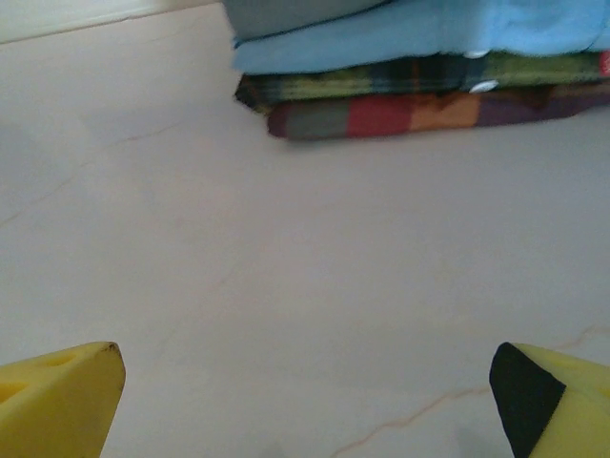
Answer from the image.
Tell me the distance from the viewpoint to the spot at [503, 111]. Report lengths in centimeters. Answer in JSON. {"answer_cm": 19.8}
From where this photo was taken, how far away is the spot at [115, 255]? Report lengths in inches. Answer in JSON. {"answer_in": 8.3}
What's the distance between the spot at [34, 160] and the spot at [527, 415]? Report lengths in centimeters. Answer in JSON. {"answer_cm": 35.3}
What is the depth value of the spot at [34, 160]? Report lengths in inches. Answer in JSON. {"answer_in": 11.7}
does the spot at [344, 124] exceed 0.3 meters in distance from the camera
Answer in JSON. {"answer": false}
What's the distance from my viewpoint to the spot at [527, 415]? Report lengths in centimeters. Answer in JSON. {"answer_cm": 8.0}
